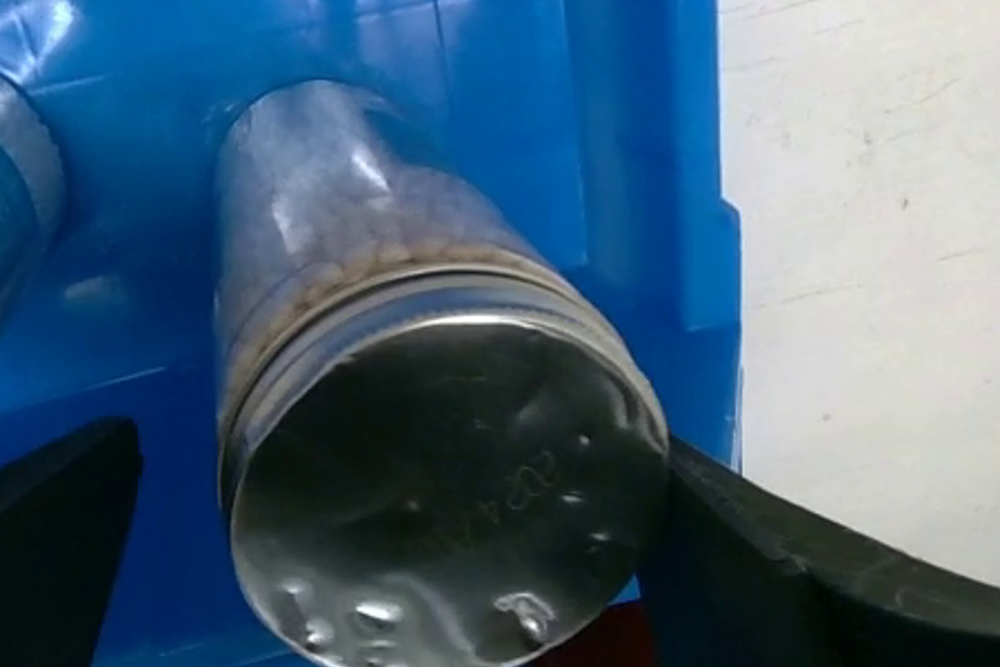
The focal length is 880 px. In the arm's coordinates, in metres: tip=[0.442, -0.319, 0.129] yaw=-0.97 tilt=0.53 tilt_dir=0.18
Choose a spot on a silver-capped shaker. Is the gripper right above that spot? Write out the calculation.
Silver-capped shaker: at (434, 448)
Where the gripper would land: (374, 442)
Error right in the image ~ 0.001 m
Error up in the image ~ 0.020 m
Image right, in the arm's axes = (cos(yaw), sin(yaw)) = (cos(-0.97), sin(-0.97)) = (0.565, -0.825)
Image up, in the arm's axes = (-sin(yaw), cos(yaw)) = (0.825, 0.565)
Move = error right * image right + error up * image up = 0.001 * (0.565, -0.825) + 0.020 * (0.825, 0.565) = (0.017, 0.010) m
New position = tip + move = (0.442, -0.319) + (0.017, 0.010) = (0.459, -0.309) m
Length of the move = sqrt(0.017**2 + 0.010**2) = 0.01972 m
Lined up (within 0.02 m)? 0.01972 < 0.02, so yes
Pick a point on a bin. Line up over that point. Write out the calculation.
Bin: at (645, 25)
Where the gripper would land: (374, 442)
Error right in the image ~ 0.078 m
Error up in the image ~ 0.062 m
Image right, in the arm's axes = (cos(yaw), sin(yaw)) = (cos(-0.97), sin(-0.97)) = (0.565, -0.825)
Image up, in the arm's axes = (-sin(yaw), cos(yaw)) = (0.825, 0.565)
Move = error right * image right + error up * image up = 0.078 * (0.565, -0.825) + 0.062 * (0.825, 0.565) = (0.095, -0.029) m
New position = tip + move = (0.442, -0.319) + (0.095, -0.029) = (0.537, -0.348) m
Length of the move = sqrt(0.095**2 + (-0.029)**2) = 0.099 m
Lined up before the move (within 0.02 m)? 0.099 >= 0.02, so no
